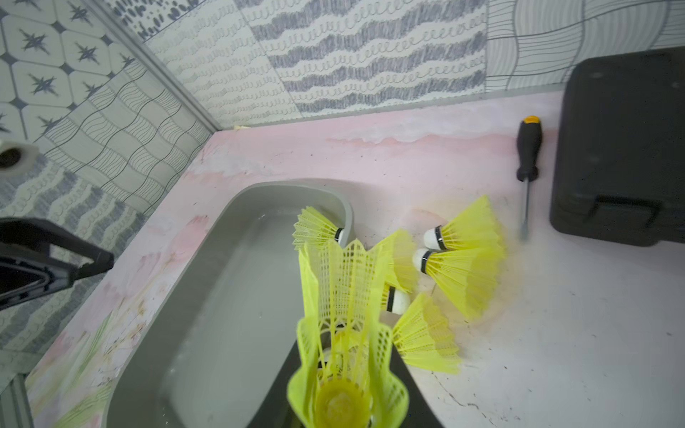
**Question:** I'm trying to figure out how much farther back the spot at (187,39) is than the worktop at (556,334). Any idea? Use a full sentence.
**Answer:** The distance from the camera to the spot at (187,39) exceeds that to the worktop at (556,334) by 36.3 cm.

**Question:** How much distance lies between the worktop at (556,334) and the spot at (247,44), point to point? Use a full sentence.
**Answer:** The direct distance between the worktop at (556,334) and the spot at (247,44) works out to 65.5 cm.

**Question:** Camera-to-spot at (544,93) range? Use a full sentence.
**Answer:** The spot at (544,93) is at a depth of 33.9 cm.

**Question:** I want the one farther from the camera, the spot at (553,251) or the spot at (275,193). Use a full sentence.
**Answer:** Of the spot at (553,251) and the spot at (275,193), the camera is farther from the spot at (275,193).

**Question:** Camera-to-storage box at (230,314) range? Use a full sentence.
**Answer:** The distance from the camera to the storage box at (230,314) is 36.4 cm.

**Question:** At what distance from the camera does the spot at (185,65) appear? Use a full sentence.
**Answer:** Seen from the camera, the spot at (185,65) lies at a depth of 64.5 cm.

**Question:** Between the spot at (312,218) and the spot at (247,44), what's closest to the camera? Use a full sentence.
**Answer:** Of the spot at (312,218) and the spot at (247,44), the one in front from the camera's view is the spot at (312,218).

